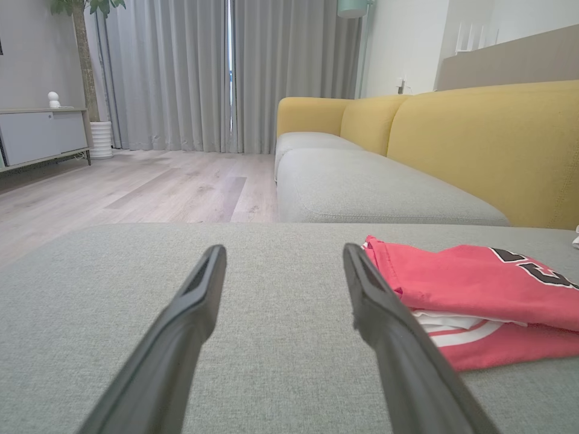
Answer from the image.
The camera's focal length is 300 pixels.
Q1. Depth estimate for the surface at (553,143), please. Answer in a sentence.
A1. The camera sees the surface at (553,143) at a depth of 68.8 centimeters.

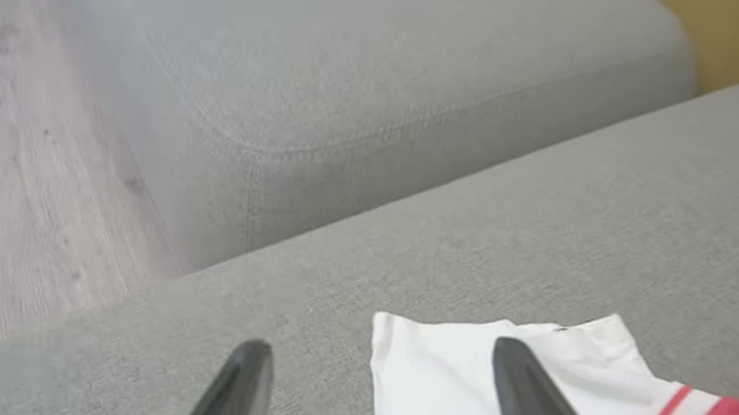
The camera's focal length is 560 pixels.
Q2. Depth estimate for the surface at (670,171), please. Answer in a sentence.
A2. The camera sees the surface at (670,171) at a depth of 37.1 centimeters.

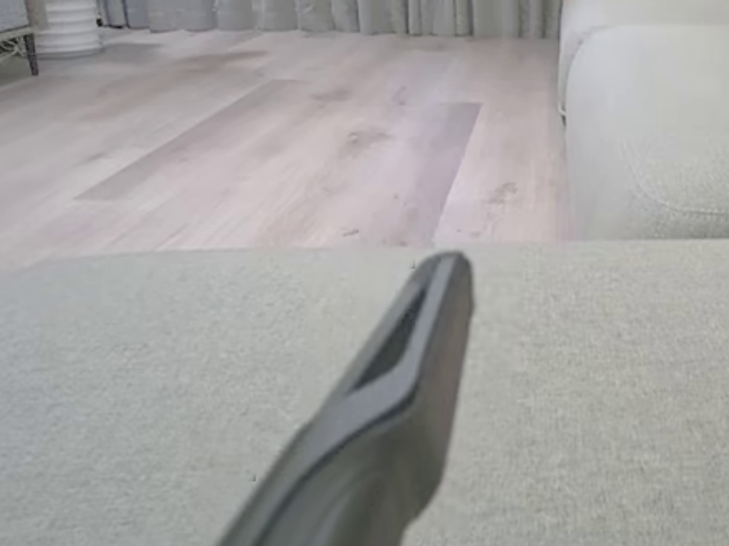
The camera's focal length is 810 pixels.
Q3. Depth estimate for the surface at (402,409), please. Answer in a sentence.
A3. The camera sees the surface at (402,409) at a depth of 8.4 centimeters.

